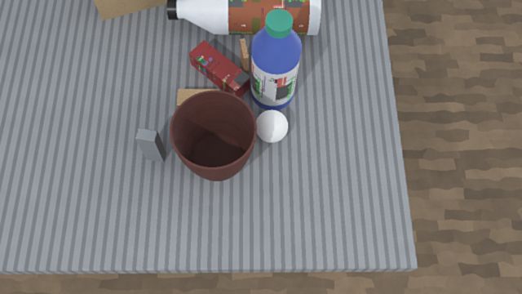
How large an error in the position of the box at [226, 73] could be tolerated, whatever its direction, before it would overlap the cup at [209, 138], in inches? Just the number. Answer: 1.8
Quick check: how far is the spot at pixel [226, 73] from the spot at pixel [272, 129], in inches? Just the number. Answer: 4.2
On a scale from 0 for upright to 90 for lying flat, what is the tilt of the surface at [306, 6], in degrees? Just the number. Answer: 60
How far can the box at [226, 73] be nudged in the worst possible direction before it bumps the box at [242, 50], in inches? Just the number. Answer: 0.2
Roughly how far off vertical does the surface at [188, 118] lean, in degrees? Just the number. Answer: 9
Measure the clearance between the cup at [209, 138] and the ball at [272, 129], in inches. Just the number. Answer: 0.7
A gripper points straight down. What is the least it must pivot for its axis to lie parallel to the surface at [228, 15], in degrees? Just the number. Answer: 39
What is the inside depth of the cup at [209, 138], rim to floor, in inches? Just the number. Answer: 3.4
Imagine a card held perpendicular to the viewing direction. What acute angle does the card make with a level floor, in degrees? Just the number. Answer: 23
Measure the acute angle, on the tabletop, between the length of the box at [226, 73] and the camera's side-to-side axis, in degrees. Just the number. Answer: 42
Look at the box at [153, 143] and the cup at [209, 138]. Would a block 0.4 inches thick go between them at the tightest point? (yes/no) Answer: Yes.
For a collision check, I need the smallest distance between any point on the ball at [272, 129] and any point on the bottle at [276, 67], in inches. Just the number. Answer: 0.5
